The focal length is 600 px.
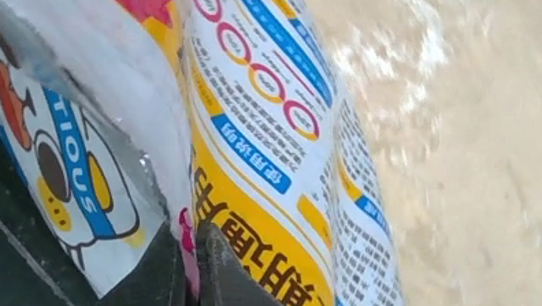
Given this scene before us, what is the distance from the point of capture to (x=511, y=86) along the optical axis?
0.41m

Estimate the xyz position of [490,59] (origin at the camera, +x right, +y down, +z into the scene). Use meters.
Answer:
(0.139, -0.060, 0.402)

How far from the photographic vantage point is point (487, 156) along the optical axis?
415mm

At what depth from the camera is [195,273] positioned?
10.7 cm

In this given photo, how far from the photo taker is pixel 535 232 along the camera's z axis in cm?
42.7

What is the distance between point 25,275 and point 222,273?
0.35 meters

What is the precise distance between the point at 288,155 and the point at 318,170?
0.54 inches

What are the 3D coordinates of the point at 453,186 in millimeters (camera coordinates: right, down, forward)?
(121, 23, 418)

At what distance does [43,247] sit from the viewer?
1.334 feet

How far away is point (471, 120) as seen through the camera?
1.343 feet

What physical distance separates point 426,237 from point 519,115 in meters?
0.10

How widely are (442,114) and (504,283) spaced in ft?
0.43

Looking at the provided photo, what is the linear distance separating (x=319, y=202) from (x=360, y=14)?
0.774ft

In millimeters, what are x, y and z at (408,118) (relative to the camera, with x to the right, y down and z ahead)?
(89, -23, 407)

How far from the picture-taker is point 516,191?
0.42 meters

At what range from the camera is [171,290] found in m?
0.10

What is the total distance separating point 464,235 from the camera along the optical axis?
425 mm
